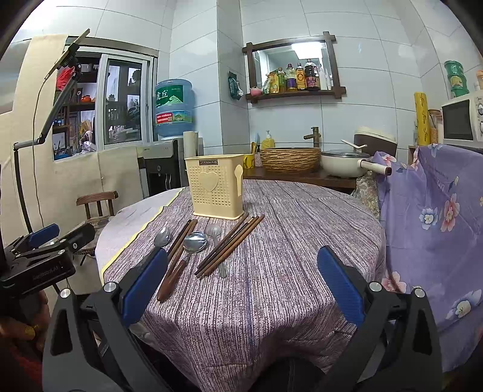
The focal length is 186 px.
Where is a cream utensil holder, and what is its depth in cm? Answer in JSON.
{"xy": [216, 186], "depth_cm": 44.2}
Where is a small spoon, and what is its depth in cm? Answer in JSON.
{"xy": [216, 244], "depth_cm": 33.3}
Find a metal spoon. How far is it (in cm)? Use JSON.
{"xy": [161, 236], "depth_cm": 34.9}
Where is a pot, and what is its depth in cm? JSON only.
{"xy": [343, 163], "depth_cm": 78.6}
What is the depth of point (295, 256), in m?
0.285
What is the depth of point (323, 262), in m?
0.101
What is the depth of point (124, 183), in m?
1.033
